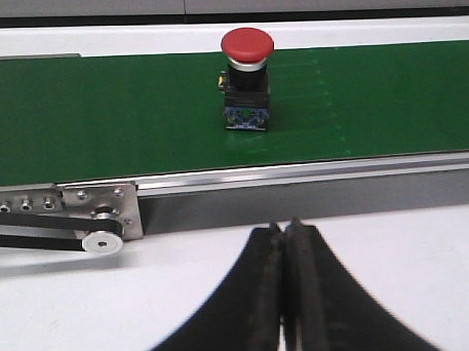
Before I pick it up, is the red button located at (246,45) wider than 71 mm? no
